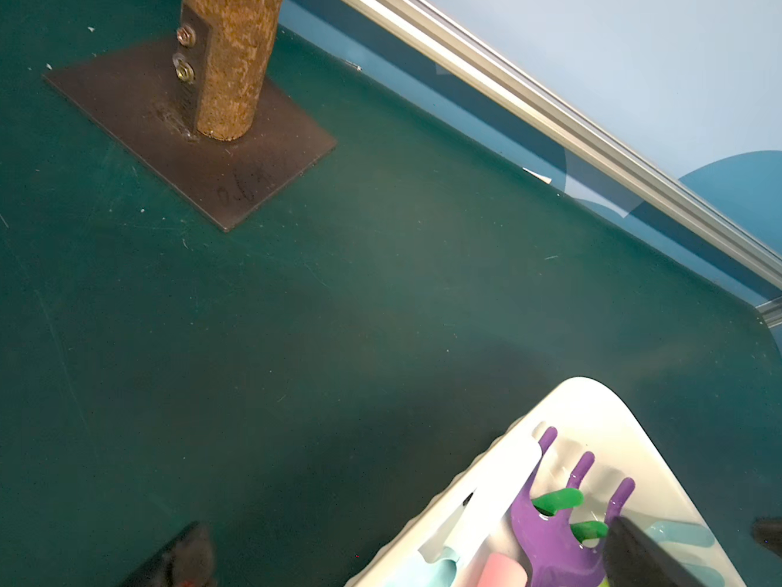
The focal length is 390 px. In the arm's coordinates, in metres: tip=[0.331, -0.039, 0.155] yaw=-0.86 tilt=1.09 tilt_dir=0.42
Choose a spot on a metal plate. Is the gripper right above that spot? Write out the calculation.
Metal plate: at (194, 145)
Going straight down, the gripper lands at: (273, 534)
Gap right in the picture ~ -0.093 m
Gap up in the picture ~ 0.216 m
Picture right, in the arm's axes = (cos(yaw), sin(yaw)) = (cos(-0.86), sin(-0.86)) = (0.652, -0.758)
Picture up, in the arm's axes = (-sin(yaw), cos(yaw)) = (0.758, 0.652)
Move = gap right * picture right + gap up * picture up = -0.093 * (0.652, -0.758) + 0.216 * (0.758, 0.652) = (0.103, 0.211) m
Goal = tip + move = (0.331, -0.039) + (0.103, 0.211) = (0.434, 0.172) m
Distance to move = sqrt(0.103**2 + 0.211**2) = 0.235 m
Lined up (within 0.02 m)? 0.235 >= 0.02, so no
